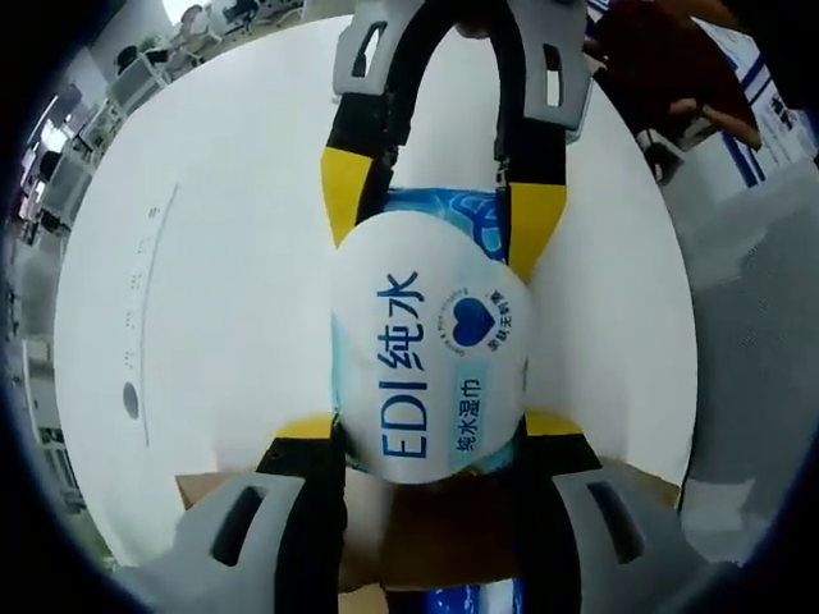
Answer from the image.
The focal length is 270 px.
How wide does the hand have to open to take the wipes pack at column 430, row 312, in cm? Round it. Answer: 7 centimetres
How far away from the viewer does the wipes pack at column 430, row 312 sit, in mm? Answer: 89 millimetres
